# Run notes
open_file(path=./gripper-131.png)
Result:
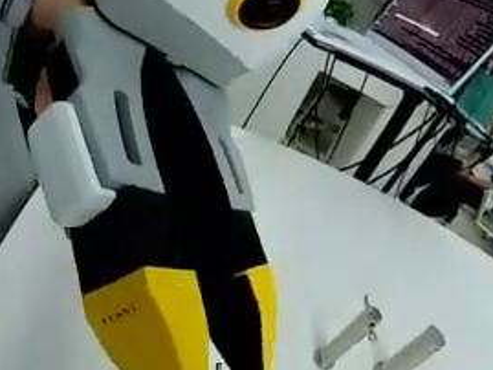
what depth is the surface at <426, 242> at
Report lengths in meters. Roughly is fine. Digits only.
0.52
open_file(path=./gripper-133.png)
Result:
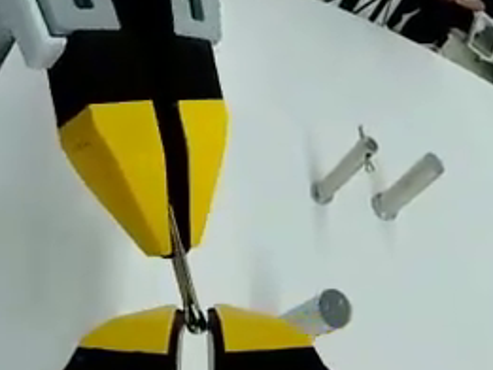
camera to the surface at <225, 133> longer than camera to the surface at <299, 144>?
No.
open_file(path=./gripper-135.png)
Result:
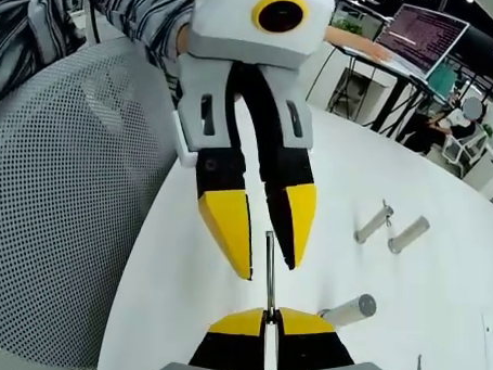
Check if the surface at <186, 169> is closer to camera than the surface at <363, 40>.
Yes.
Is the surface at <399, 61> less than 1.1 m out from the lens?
Yes.
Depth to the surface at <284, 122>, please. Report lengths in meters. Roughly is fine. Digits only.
0.13
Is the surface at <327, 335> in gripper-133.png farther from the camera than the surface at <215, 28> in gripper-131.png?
Yes.
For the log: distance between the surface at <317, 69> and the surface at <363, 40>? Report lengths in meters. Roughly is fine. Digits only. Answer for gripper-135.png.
1.50
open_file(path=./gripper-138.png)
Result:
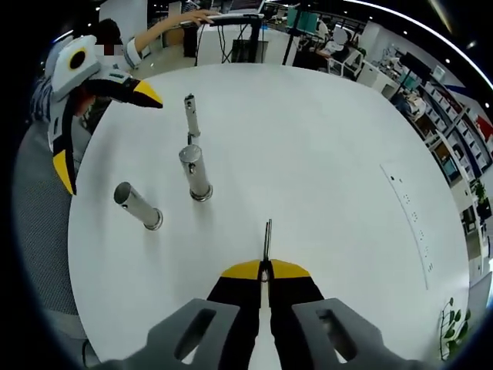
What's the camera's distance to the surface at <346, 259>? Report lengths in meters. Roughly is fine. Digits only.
0.16
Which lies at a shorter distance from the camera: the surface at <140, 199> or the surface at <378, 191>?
surface at <140, 199>
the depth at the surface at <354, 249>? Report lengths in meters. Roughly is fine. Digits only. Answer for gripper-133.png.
0.28
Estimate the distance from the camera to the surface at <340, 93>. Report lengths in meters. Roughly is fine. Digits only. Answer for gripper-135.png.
2.18
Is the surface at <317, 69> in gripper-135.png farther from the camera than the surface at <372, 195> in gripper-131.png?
Yes.
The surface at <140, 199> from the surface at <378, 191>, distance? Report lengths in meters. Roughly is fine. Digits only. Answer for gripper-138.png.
0.32
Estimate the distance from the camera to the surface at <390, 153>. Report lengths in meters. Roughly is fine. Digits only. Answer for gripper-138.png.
0.29
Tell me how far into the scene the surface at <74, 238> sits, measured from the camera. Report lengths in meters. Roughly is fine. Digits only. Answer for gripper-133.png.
0.20
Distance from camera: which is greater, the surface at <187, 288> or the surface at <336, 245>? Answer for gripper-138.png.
surface at <336, 245>
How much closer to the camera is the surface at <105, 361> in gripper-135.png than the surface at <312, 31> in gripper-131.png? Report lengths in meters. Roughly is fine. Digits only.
0.38
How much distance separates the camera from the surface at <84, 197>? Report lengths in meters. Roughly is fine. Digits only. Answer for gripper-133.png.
0.22
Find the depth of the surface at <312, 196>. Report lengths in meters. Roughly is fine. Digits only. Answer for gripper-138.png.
0.19
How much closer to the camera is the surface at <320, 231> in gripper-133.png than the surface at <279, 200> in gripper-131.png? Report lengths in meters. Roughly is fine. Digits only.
0.14
